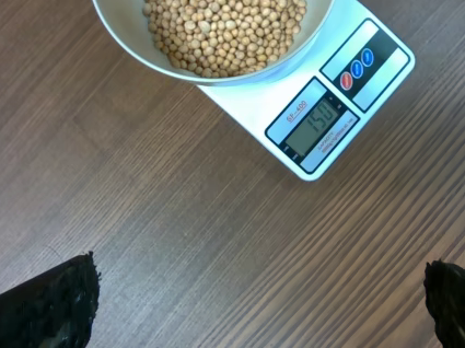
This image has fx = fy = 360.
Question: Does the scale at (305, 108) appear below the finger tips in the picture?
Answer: No.

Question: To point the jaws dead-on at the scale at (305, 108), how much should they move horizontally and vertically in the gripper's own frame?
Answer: The gripper should go 3.0 cm to the right and 2.9 cm down.

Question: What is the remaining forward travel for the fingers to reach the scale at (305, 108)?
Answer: Still 21.8 cm.

